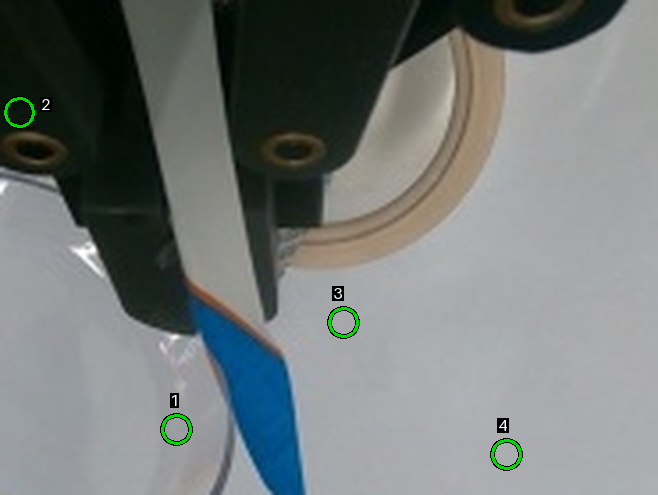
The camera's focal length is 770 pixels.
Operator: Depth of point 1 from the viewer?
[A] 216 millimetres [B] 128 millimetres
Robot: [B]
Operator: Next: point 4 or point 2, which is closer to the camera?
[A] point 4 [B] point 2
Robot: [B]
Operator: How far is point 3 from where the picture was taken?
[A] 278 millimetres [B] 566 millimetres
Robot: [A]
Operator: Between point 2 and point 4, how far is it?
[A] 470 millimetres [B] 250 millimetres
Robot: [B]
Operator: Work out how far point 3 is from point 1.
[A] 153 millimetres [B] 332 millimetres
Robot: [A]
